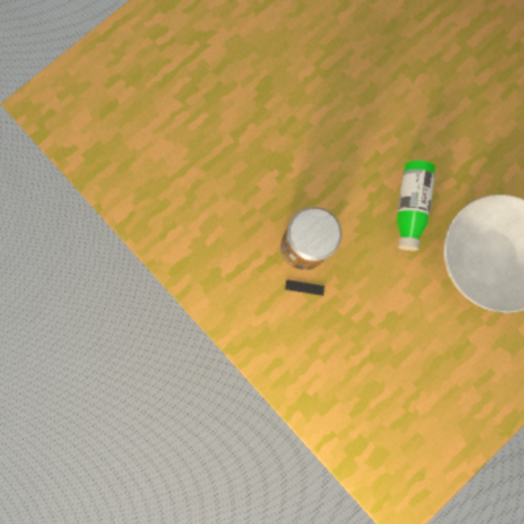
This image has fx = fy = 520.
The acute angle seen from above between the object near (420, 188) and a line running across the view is 80°.
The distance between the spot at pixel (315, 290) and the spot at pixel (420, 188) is 21.8 cm.
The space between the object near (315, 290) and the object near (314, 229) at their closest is 1.8 cm.
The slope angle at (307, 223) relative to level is 0°.
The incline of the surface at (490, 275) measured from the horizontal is 0°.
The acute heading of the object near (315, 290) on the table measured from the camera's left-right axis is 9°.
